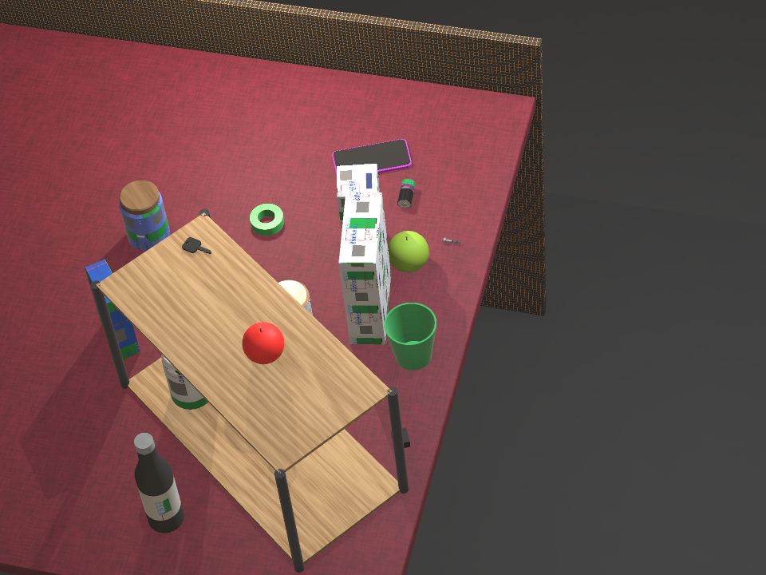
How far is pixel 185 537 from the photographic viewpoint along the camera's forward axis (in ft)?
11.20

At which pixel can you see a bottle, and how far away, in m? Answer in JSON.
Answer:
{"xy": [157, 487], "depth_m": 3.314}

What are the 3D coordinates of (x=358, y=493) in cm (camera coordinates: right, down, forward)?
(-4.0, 33.8, 343.5)

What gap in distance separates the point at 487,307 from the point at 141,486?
54.05 inches

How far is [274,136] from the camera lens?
12.905 feet

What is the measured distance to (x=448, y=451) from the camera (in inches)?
169.35

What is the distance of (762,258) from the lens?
178.99 inches

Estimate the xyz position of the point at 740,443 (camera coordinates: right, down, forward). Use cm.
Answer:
(73.0, 31.9, 426.3)

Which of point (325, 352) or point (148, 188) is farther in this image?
point (148, 188)

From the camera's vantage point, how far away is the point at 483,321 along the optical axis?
4.50m

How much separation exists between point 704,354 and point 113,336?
4.776 feet

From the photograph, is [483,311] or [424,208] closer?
[424,208]

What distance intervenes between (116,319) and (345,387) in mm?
524

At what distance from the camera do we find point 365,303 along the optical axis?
3.53 meters

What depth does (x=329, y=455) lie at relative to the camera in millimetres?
3484

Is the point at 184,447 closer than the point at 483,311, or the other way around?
the point at 184,447

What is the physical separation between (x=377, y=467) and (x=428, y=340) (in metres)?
0.23

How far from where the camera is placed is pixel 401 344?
3507 mm

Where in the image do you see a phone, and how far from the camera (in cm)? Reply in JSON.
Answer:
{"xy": [377, 154], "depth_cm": 387.7}
